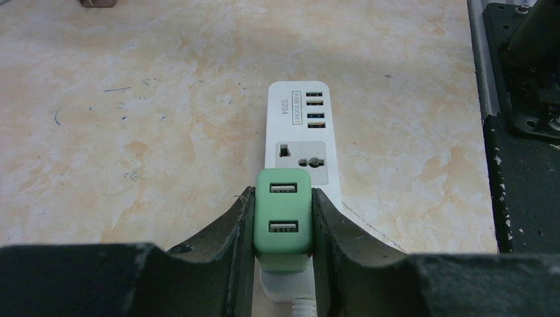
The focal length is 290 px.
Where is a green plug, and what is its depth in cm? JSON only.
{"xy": [282, 237], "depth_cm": 11.7}
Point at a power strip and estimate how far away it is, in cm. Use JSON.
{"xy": [300, 128], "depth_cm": 20.6}
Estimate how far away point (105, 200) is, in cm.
20.7
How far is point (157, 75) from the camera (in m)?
0.28
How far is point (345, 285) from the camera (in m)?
0.06
